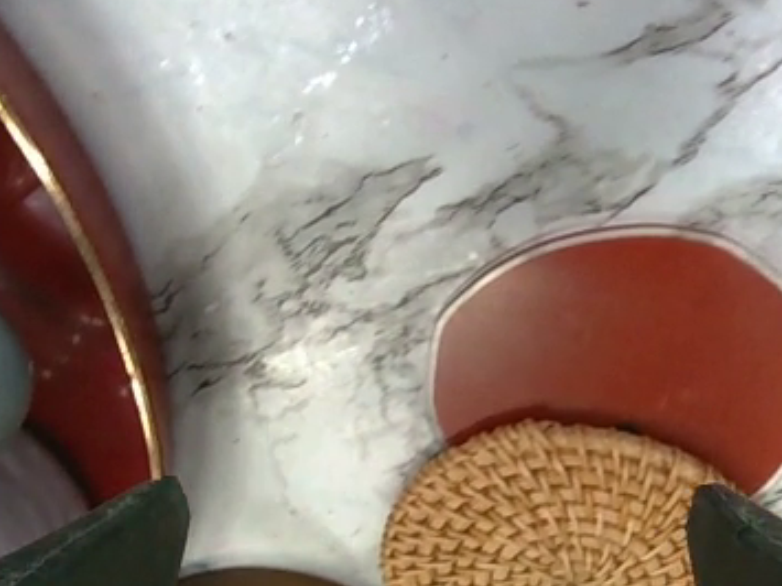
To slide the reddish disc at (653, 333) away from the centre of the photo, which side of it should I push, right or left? Left
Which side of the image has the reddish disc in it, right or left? Right
